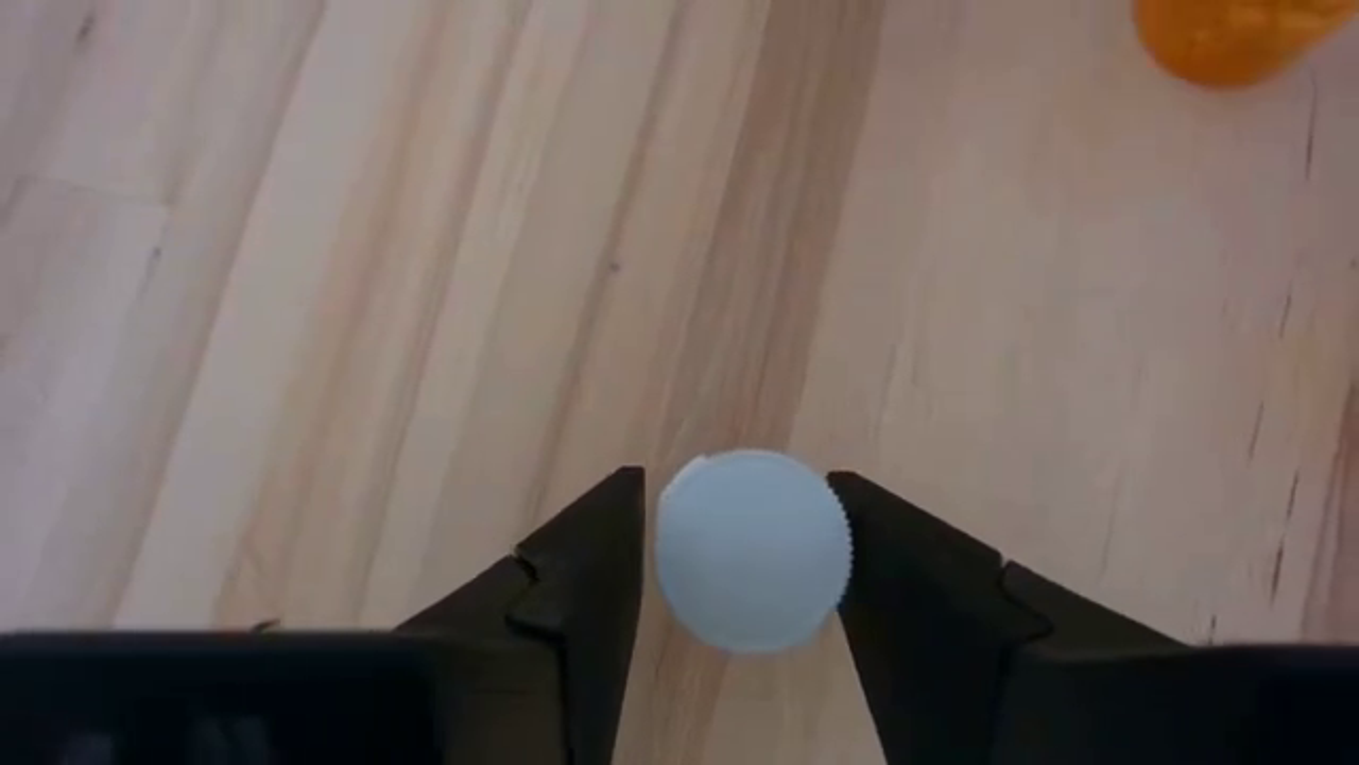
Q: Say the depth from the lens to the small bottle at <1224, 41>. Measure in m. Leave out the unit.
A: 0.151
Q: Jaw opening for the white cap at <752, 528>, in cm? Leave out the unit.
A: 2.5
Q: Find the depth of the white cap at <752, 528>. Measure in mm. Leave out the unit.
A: 90
